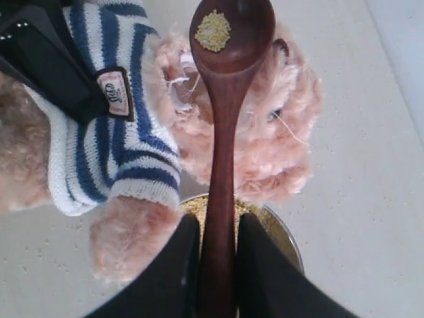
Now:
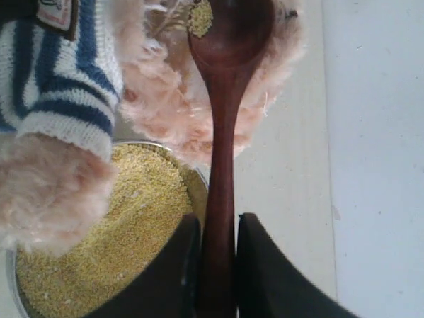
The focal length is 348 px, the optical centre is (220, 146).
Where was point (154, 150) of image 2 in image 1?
hidden
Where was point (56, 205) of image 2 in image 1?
[133, 246]
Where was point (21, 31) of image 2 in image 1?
[100, 124]
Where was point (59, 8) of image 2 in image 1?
[121, 101]
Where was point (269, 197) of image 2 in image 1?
[371, 233]
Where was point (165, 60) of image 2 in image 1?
[199, 117]
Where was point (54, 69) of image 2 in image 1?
[124, 145]
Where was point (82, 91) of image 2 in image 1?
[147, 157]
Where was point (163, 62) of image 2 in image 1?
[198, 119]
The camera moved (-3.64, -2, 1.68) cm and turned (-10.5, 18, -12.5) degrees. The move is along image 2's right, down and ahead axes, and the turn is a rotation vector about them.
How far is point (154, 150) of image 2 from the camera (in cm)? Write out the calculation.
In image 1: hidden, so can't triangulate
Depth: about 25.1 cm
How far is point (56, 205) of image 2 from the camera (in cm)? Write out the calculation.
In image 1: (133, 246)
Lens distortion: small
Without the rotation = (133, 246) rotated by (10.5, -18, 12.5) degrees = (-8, 153)
Shift in x = -8 - 56 = -64 px
Pixels from centre = -8 - 220 = -228 px
Depth = (focal length * move right - pixels from centre * move ahead) / shift = (348 * (-3.64) - (-228) * 1.68) / (-64) = (-1266.72 - (-383.04)) / (-64) = -883.68 / (-64) = 13.8 cm
